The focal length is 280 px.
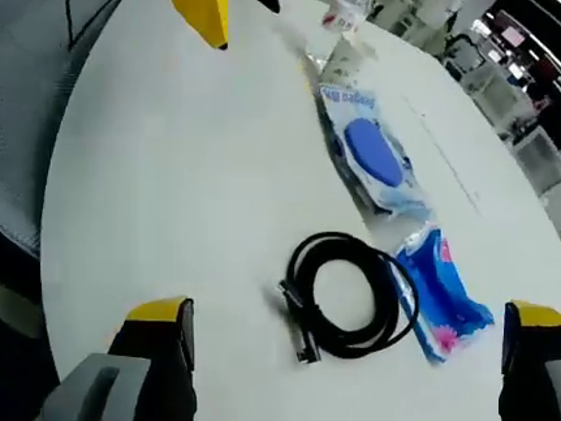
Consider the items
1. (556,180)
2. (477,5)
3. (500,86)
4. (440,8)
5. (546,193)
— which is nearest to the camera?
(556,180)

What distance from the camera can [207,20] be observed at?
0.109 metres

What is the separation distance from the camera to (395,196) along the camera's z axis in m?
0.298

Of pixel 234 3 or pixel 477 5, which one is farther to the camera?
pixel 477 5

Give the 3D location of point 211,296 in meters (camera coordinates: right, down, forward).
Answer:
(-0.051, 0.060, 0.184)

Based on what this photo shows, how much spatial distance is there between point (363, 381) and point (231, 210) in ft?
0.577

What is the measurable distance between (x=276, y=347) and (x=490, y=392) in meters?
0.270

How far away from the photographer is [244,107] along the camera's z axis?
0.292 meters

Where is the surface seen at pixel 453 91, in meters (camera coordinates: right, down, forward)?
(0.596, -0.419, 0.761)

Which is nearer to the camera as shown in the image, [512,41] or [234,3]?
[234,3]

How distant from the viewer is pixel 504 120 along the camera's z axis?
1.818 m

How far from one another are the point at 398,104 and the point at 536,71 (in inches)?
123.27

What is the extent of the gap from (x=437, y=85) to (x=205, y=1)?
0.848 m

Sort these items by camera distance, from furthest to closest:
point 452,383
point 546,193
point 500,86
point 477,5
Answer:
point 477,5, point 500,86, point 546,193, point 452,383

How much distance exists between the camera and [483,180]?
1.531ft

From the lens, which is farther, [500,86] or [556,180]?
[500,86]

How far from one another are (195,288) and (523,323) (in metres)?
0.188

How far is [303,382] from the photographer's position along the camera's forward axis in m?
0.172

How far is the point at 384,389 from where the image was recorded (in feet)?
0.603

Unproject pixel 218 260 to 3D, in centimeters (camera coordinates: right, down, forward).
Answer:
(-4.7, 3.7, 20.0)

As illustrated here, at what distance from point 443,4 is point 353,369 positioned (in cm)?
372.9

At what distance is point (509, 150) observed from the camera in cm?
136.8

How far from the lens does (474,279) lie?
0.293 meters
